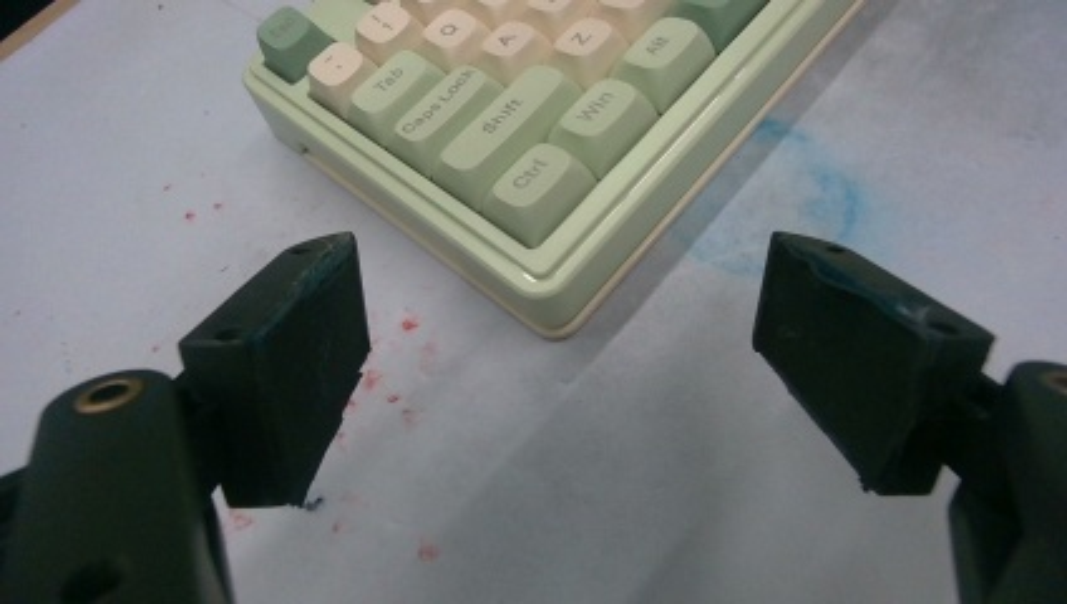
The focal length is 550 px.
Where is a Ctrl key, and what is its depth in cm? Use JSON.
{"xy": [539, 192], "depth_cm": 12.1}
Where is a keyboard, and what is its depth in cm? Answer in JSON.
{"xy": [527, 122], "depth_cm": 13.1}
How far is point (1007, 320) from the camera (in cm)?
11.1
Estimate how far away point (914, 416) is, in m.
0.07
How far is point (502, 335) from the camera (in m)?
0.14
